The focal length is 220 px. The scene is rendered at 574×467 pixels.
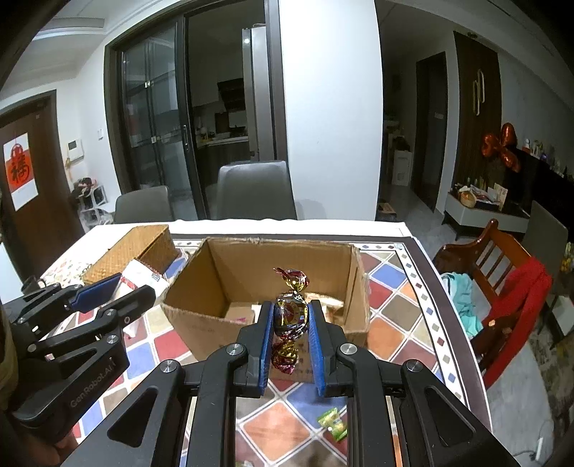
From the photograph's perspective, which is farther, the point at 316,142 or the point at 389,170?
the point at 389,170

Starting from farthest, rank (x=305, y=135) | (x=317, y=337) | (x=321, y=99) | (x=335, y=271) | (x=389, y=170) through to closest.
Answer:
1. (x=389, y=170)
2. (x=305, y=135)
3. (x=321, y=99)
4. (x=335, y=271)
5. (x=317, y=337)

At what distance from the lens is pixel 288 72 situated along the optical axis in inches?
39.44

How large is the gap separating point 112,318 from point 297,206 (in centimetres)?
145.5

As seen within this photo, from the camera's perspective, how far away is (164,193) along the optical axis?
851mm

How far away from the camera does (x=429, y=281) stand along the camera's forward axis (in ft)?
1.406

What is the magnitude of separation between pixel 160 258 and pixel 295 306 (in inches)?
20.03

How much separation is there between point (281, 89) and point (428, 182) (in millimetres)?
2453

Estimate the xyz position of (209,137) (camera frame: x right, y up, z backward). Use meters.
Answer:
(-1.414, 1.920, -3.364)

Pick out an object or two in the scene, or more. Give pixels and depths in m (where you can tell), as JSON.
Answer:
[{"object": "wooden chair", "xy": [506, 246]}, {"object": "small green candy", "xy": [332, 424], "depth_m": 0.213}, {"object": "foil-wrapped candy", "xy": [291, 316], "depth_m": 0.113}]

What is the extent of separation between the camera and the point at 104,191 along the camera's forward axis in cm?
158.3

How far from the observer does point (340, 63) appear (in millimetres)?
934

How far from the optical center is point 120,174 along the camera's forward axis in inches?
58.79

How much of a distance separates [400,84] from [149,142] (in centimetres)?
376.3

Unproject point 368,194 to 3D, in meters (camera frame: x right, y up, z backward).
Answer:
(0.528, 0.357, -1.393)

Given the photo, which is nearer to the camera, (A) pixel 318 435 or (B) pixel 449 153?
(A) pixel 318 435

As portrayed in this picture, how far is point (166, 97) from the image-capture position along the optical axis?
3.982ft

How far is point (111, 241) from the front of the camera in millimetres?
687
